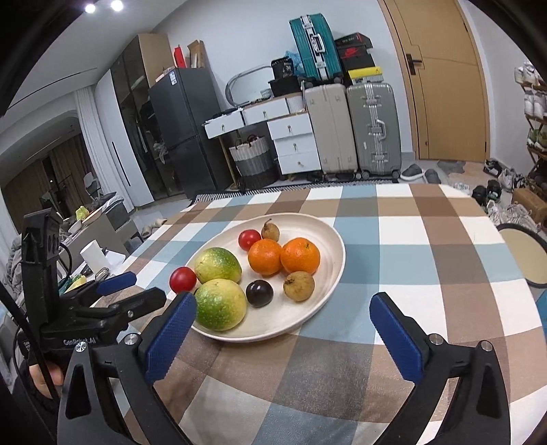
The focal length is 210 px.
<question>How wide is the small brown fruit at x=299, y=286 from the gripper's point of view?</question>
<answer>1 inch</answer>
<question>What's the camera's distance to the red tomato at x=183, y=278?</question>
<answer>8 inches</answer>
